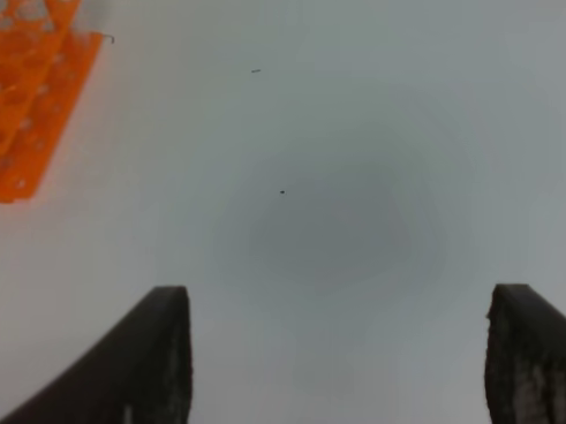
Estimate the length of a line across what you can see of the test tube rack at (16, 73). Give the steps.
Actual size ≈ 12.8 cm
Edge pixels: (24, 20), (24, 198)
Apparent size = 198 - 20 = 178 px
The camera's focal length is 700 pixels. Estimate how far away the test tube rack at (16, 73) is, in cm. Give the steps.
Depth = focal length * actual size / apparent size = 700 * 12.8 / 178 = 50.3 cm
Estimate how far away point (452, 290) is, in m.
0.413
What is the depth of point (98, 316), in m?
0.109
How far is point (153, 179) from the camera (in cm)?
46.9
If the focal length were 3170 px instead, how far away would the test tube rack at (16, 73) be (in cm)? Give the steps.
Depth = focal length * actual size / apparent size = 3170 * 12.8 / 178 = 228.0 cm
